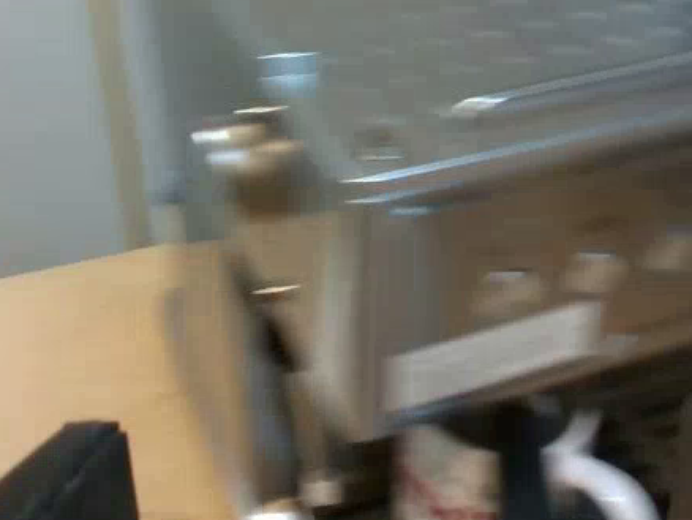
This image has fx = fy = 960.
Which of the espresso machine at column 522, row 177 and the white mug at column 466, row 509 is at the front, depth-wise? the espresso machine
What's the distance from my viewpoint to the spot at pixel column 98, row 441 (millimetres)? 109 mm
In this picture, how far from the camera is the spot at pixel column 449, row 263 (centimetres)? 25.8 cm
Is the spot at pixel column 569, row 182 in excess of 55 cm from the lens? no
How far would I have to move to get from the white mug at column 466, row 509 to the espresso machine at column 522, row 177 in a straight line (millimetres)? 210 mm
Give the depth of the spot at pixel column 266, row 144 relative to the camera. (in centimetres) 31.2 cm
